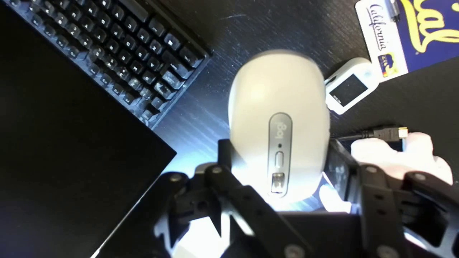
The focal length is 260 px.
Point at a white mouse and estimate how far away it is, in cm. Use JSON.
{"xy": [278, 111], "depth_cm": 14.4}
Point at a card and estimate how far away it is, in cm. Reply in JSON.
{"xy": [413, 43], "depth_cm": 27.8}
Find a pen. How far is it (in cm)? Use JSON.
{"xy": [396, 17], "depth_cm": 27.0}
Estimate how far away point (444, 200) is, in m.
0.102
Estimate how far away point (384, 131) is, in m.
0.323
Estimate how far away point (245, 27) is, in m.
0.314
